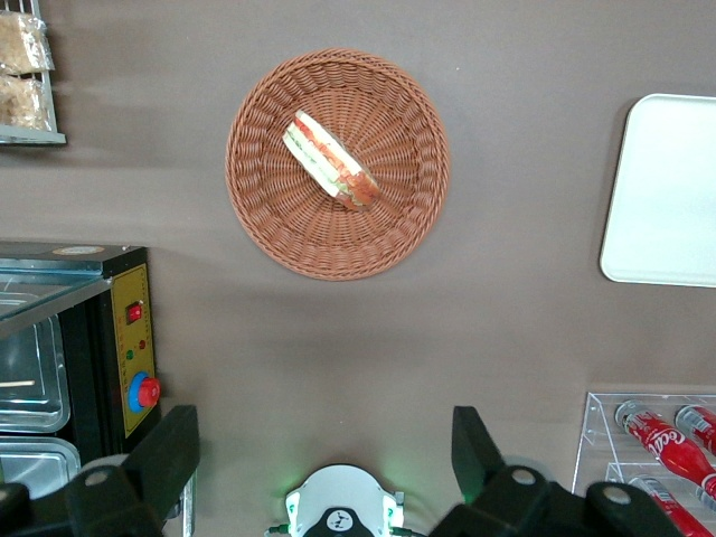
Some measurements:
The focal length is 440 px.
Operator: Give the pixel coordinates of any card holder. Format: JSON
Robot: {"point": null}
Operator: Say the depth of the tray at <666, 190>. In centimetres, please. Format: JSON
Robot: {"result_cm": 62.1}
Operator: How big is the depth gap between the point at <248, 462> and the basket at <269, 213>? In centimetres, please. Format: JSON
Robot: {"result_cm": 12.0}
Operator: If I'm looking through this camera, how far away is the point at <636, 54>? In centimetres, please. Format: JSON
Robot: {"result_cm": 58.3}
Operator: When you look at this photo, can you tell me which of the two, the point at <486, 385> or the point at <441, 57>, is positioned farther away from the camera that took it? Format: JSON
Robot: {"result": "point at <486, 385>"}
